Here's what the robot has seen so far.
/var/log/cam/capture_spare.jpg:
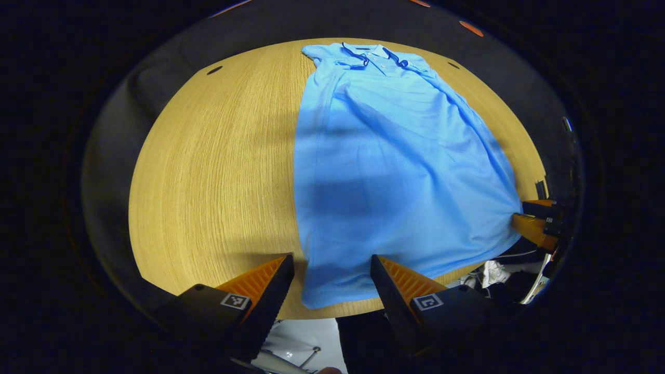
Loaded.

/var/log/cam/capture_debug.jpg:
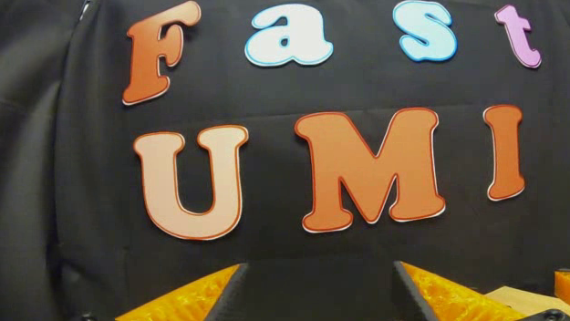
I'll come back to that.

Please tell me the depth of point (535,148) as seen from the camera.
27.6 inches
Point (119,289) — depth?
27.7 inches
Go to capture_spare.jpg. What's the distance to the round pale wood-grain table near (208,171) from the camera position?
6.6 inches
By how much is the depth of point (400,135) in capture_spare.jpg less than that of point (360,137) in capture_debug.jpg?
21.4 inches
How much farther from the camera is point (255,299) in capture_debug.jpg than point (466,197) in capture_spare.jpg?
21.6 inches
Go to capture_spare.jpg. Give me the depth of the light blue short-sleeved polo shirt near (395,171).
6.4 inches
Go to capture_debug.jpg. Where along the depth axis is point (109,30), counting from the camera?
31.3 inches
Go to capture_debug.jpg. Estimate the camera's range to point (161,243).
28.2 inches
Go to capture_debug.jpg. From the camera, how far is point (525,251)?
27.2 inches
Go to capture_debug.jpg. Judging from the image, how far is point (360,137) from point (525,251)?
29.4 inches
